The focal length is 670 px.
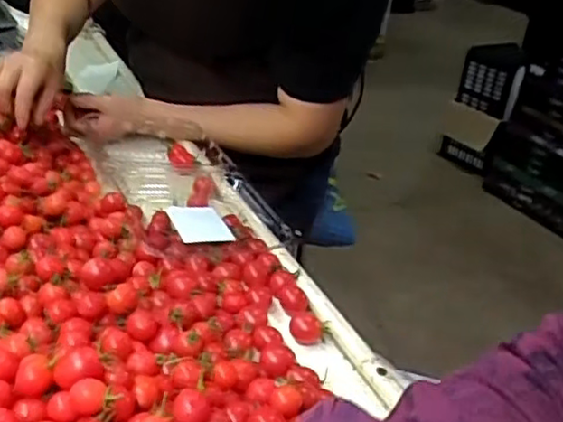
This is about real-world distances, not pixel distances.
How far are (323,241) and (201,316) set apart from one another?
29.82 inches

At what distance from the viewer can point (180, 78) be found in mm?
1064

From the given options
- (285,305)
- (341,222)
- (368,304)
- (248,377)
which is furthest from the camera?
(368,304)

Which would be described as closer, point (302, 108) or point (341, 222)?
point (302, 108)

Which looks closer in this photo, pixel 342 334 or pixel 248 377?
pixel 248 377

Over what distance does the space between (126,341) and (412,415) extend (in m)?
0.288

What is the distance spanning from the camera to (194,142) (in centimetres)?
97.9

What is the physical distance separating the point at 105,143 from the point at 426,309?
5.121ft

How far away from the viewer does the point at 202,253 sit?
697 mm

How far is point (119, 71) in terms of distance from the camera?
4.274 ft

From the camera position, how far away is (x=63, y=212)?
71.6cm

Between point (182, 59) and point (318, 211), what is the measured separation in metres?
0.417

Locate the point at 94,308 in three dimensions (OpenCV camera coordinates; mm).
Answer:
(-161, 84, 564)

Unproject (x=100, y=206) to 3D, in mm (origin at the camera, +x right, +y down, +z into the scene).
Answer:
(-216, -5, 781)

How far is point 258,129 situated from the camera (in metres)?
1.004

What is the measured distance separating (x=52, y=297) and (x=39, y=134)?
0.389m

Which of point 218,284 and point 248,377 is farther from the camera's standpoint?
point 218,284

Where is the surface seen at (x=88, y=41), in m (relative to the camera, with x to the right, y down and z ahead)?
(-0.456, -0.400, 1.534)

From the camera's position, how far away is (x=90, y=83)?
1.374m

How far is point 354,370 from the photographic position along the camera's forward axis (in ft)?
2.010

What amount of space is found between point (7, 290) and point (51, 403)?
6.92 inches

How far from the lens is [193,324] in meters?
0.568

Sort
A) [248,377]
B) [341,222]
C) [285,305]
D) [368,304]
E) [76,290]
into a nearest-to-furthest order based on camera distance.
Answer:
1. [248,377]
2. [76,290]
3. [285,305]
4. [341,222]
5. [368,304]
